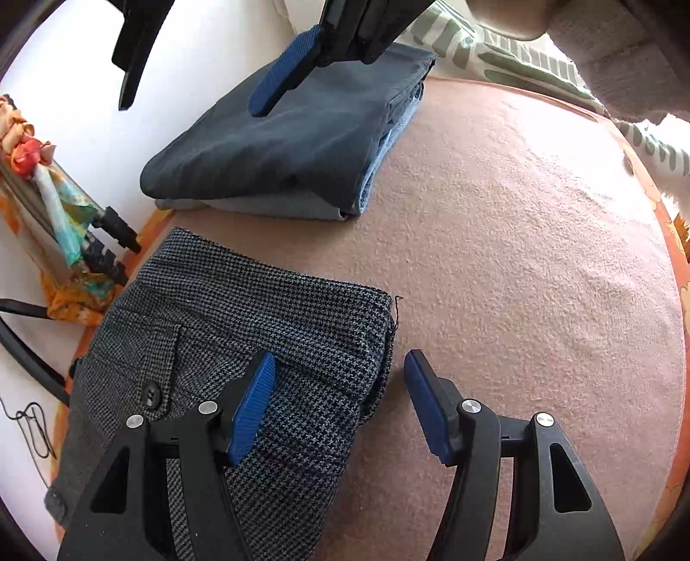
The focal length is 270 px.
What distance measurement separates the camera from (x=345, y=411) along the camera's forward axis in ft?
0.313

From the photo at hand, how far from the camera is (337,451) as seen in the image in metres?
0.089

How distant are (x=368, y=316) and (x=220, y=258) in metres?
0.090

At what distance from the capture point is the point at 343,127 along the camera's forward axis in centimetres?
12.8

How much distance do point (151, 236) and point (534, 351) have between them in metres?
0.387

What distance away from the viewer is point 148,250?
24.7cm

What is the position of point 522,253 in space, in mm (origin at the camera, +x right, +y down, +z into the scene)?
(111, -19, 132)

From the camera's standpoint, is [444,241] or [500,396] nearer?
[500,396]

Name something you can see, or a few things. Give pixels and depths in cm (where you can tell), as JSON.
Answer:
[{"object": "pink blanket", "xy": [518, 268], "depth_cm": 12.9}, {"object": "striped pillow", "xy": [518, 56]}, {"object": "grey houndstooth pants", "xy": [242, 328], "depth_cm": 12.6}]

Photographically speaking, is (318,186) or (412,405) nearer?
(412,405)

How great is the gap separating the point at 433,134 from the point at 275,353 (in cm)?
23.9

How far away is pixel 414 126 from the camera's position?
233mm

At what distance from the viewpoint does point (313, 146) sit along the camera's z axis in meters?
0.126

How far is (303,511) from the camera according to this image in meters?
0.077

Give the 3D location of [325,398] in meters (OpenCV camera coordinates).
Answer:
(-0.006, 0.045, 0.098)

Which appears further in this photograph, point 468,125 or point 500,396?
point 468,125

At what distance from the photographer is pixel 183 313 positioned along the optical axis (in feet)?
0.462

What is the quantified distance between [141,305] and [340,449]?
156 millimetres
